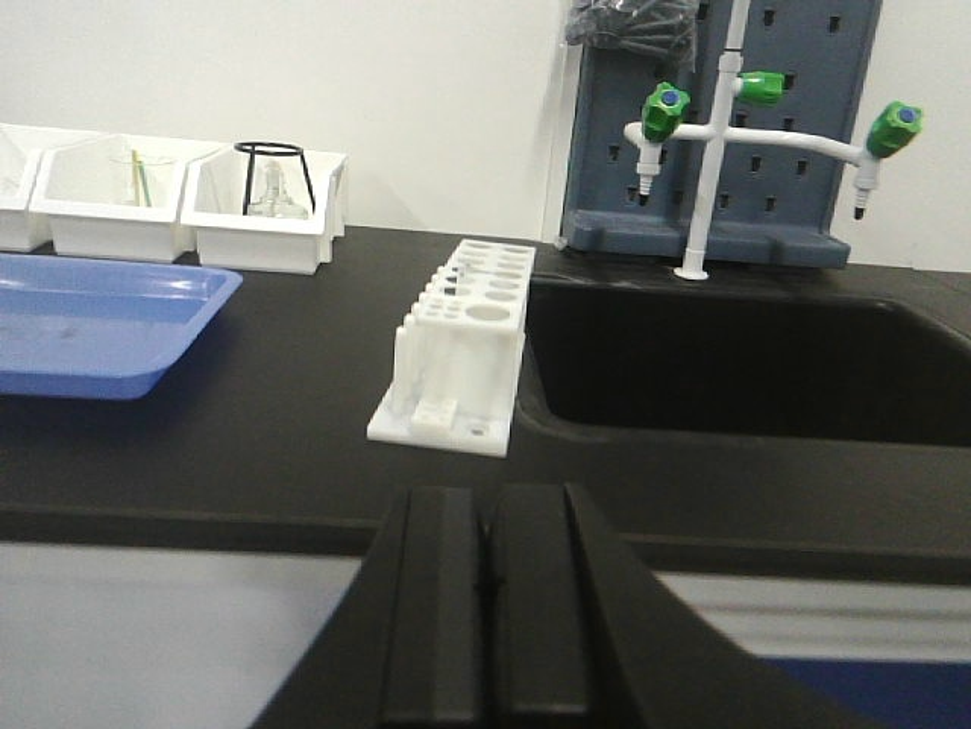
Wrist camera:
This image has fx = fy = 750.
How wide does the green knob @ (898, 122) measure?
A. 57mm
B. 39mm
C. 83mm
B
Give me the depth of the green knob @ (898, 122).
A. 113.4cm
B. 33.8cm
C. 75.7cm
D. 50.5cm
C
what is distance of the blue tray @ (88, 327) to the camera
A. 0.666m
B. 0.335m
A
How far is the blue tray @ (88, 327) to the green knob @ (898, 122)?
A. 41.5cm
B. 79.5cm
B
